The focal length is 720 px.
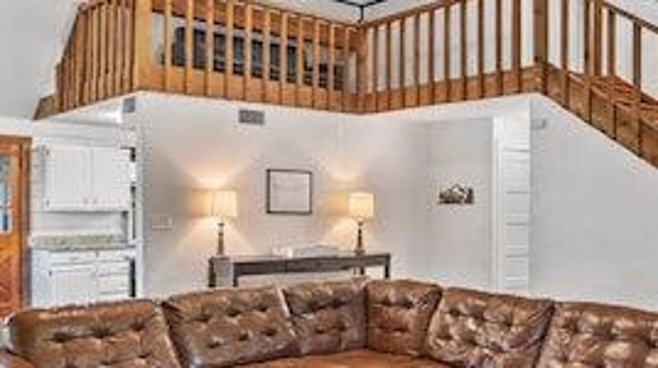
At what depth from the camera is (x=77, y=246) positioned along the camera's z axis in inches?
304

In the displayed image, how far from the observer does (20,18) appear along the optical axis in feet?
22.1

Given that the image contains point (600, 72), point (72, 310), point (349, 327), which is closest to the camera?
point (72, 310)

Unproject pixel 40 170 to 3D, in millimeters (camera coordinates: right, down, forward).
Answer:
(-3134, -140, 7941)

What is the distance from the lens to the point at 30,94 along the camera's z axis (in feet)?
24.7

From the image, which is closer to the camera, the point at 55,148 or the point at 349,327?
the point at 349,327

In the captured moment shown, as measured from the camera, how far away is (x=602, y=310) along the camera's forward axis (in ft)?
11.4

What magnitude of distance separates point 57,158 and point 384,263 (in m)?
3.72

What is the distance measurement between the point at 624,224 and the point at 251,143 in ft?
10.3

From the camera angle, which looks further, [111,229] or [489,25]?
[111,229]

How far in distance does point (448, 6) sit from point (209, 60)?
79.9 inches

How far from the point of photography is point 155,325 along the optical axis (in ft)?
12.4

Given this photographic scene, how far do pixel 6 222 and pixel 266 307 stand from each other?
4.78 meters

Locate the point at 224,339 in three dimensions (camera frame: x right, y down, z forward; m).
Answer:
(-0.57, 0.86, 3.95)

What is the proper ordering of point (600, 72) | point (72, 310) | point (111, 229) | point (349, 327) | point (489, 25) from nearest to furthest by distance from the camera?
1. point (72, 310)
2. point (349, 327)
3. point (600, 72)
4. point (489, 25)
5. point (111, 229)

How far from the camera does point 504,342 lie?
370 cm

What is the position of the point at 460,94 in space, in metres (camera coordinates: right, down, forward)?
(1.10, -0.74, 5.99)

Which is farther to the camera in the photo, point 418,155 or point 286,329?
point 418,155

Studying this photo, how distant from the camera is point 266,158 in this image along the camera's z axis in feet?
21.1

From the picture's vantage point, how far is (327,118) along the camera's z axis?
22.5 ft

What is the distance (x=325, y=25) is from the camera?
6834 millimetres

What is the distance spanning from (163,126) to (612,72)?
11.3ft

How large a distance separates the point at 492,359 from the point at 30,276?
19.1 feet
